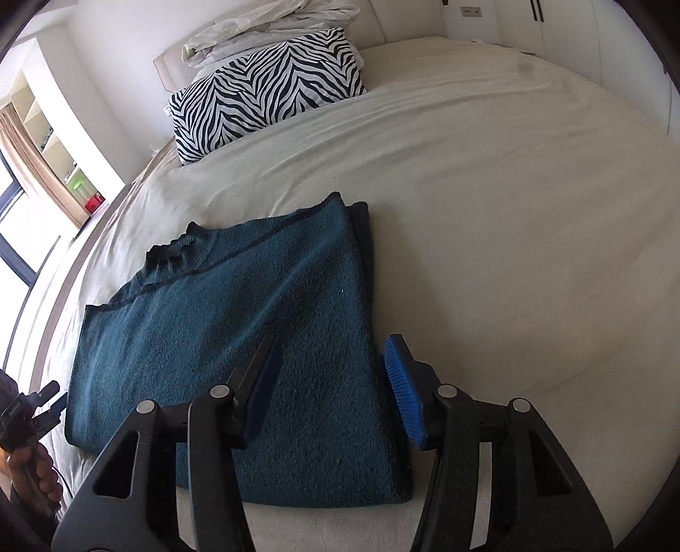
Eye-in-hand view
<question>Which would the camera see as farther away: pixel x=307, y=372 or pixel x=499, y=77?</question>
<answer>Pixel x=499, y=77</answer>
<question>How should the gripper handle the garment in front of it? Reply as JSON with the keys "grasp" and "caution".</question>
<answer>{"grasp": "pinch a folded edge or corner between the fingertips", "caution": "lift slowly and avoid pulling hard, so the fabric does not stretch or unfold"}</answer>
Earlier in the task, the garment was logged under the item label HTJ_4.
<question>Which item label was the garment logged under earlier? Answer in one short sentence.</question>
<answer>The garment was logged under the label HTJ_4.</answer>
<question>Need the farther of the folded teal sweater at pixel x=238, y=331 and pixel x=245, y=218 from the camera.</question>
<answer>Pixel x=245, y=218</answer>
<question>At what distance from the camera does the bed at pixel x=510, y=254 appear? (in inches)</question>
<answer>About 6.9in</answer>
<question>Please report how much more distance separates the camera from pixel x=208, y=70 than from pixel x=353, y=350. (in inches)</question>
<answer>About 17.8in</answer>
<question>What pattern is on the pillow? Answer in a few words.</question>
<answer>Black and white zebra stripes</answer>
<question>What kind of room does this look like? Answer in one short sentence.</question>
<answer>It looks like a bedroom.</answer>
